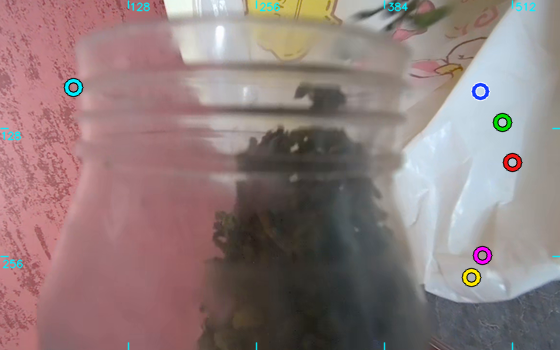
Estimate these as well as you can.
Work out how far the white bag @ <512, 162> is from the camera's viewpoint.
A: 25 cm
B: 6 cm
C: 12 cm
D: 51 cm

C

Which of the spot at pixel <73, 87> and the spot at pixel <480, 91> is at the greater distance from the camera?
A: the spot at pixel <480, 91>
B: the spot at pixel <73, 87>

B

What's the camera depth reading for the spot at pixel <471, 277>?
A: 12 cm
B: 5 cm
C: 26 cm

A

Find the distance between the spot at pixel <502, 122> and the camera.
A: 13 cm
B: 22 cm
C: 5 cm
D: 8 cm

A

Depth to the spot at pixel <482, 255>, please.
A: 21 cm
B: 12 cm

B

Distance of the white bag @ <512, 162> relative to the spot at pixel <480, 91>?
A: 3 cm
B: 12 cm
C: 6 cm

A

